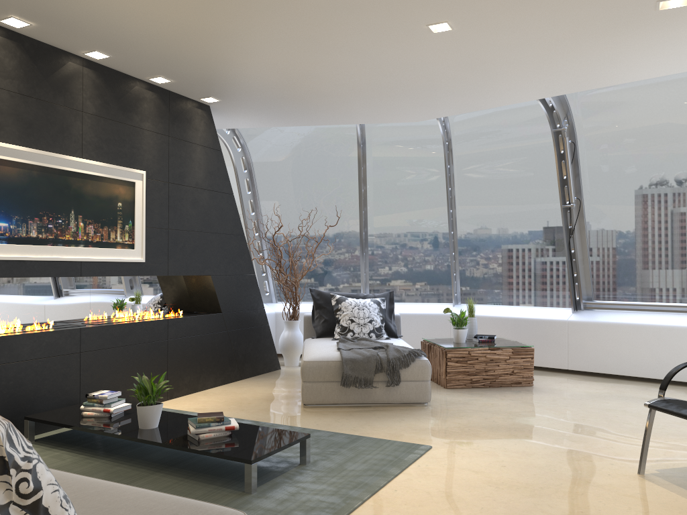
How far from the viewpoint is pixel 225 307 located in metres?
6.31

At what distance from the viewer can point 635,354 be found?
6463mm

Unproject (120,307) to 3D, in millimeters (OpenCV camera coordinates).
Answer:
(-2066, 463, 5509)

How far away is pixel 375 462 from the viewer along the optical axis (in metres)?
3.71

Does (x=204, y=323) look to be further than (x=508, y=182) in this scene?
No

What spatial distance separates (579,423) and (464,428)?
3.12 ft

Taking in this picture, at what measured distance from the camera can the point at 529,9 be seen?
12.6 feet

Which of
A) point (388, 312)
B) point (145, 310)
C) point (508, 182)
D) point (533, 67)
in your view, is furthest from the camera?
point (508, 182)

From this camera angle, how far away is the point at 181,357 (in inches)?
224

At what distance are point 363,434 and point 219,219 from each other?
2.90 metres

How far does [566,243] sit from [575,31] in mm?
3220

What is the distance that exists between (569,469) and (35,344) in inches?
147

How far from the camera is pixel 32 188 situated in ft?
14.1

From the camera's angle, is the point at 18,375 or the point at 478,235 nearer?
the point at 18,375

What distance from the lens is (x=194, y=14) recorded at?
3.93 m

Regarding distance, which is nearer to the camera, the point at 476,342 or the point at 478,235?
the point at 476,342

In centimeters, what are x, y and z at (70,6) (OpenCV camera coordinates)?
(-175, -161, 381)

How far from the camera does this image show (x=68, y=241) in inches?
180

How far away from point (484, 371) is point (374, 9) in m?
3.83

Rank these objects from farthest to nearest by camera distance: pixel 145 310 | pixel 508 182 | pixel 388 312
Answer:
1. pixel 508 182
2. pixel 388 312
3. pixel 145 310

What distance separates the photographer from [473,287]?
8.20 m

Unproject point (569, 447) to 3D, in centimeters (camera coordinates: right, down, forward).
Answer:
(154, 130, 406)

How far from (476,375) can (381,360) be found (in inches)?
55.7
